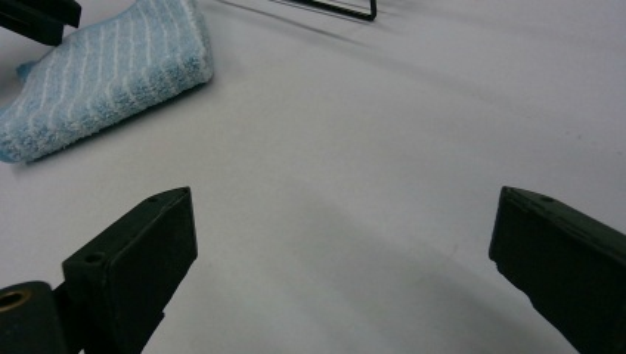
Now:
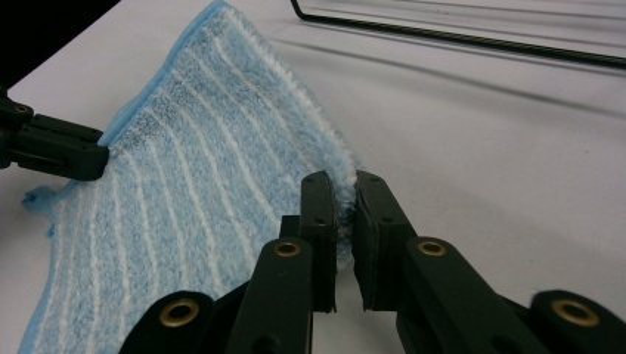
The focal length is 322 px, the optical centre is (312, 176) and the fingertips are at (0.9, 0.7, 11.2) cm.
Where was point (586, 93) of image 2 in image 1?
[342, 30]
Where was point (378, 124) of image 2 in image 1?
[235, 42]
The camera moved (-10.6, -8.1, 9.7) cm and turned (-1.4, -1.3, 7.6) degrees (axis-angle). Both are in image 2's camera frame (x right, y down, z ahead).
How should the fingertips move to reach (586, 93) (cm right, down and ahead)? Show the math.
In image 1: (342, 30)
Lens distortion: small
Without the rotation = (342, 30) rotated by (1.4, 1.3, -7.6) degrees = (329, 17)
Parallax in x = 329 - 586 = -257 px
Pixels from centre = 329 - 312 = 17 px
Depth = (focal length * move right - pixels from centre * move ahead) / parallax = (322 * (-10.6) - 17 * 9.7) / (-257) = (-3413.2 - 164.9) / (-257) = -3578.1 / (-257) = 13.9 cm
Right of the camera: about 12.0 cm
Down from the camera: about -3.6 cm
Offset = (right, down, depth) - fingertips = (12.0, -3.6, 13.9) - (0.9, 0.7, 11.2) = (11.1, -4.3, 2.7) cm
Between the fingers? no
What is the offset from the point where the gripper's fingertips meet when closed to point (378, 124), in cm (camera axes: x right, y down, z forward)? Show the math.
In image 1: (235, 42)
Lens distortion: small
Without the rotation = (235, 42) rotated by (1.4, 1.3, -7.6) degrees = (224, 44)
Parallax in x = 224 - 378 = -154 px
Pixels from centre = 224 - 312 = -88 px
Depth = (focal length * move right - pixels from centre * move ahead) / parallax = (322 * (-10.6) - (-88) * 9.7) / (-154) = (-3413.2 - (-853.6)) / (-154) = -2559.6 / (-154) = 16.6 cm
Right of the camera = (x - centre x) * depth / focal length = (378 - 312) * 16.6 / 322 = 3.4 cm
Down from the camera = (y - centre y) * depth / focal length = (124 - 176) * 16.6 / 322 = -2.7 cm
Offset = (right, down, depth) - fingertips = (3.4, -2.7, 16.6) - (0.9, 0.7, 11.2) = (2.5, -3.4, 5.4) cm
Between the fingers? no
